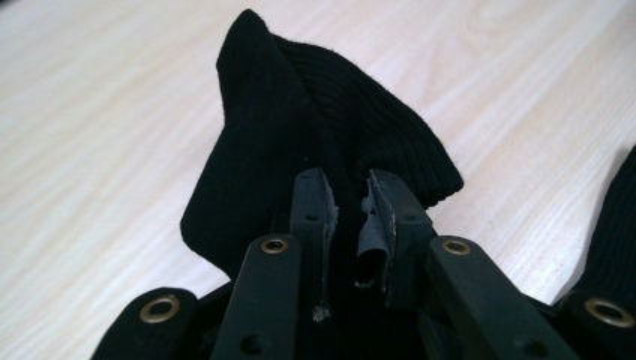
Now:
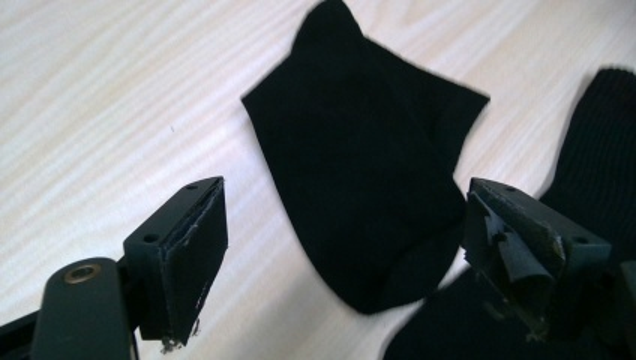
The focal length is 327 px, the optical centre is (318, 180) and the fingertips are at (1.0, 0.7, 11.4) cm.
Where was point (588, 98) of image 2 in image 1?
[623, 176]
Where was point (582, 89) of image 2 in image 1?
[617, 165]
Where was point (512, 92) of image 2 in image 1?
[537, 172]
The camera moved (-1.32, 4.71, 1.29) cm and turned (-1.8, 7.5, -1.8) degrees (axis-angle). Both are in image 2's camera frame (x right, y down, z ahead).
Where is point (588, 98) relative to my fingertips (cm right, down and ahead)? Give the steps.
In image 1: (623, 176)
Lens distortion: small
Without the rotation = (623, 176) rotated by (1.8, -7.5, 1.8) degrees = (552, 175)
Parallax in y = 175 - 98 = 77 px
Pixels from centre = 175 - 180 = -5 px
Depth = (focal length · move down - pixels from centre · move ahead) / parallax = (327 · 4.71 - (-5) · 1.29) / 77 = (1540.17 - (-6.45)) / 77 = 1546.62 / 77 = 20.1 cm
Right of the camera ≈ 16.8 cm
Down from the camera ≈ -5.1 cm
Offset = (right, down, depth) - fingertips = (16.8, -5.1, 20.1) - (1.0, 0.7, 11.4) = (15.8, -5.8, 8.7) cm
If I closed now, would that point be between the fingertips? no
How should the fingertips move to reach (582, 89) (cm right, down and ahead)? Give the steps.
In image 1: (617, 165)
Lens distortion: small
Without the rotation = (617, 165) rotated by (1.8, -7.5, 1.8) degrees = (547, 165)
Parallax in y = 165 - 89 = 76 px
Pixels from centre = 165 - 180 = -15 px
Depth = (focal length · move down - pixels from centre · move ahead) / parallax = (327 · 4.71 - (-15) · 1.29) / 76 = (1540.17 - (-19.35)) / 76 = 1559.52 / 76 = 20.5 cm
Right of the camera ≈ 16.8 cm
Down from the camera ≈ -5.8 cm
Offset = (right, down, depth) - fingertips = (16.8, -5.8, 20.5) - (1.0, 0.7, 11.4) = (15.8, -6.5, 9.1) cm
If I closed now, would that point be between the fingertips? no
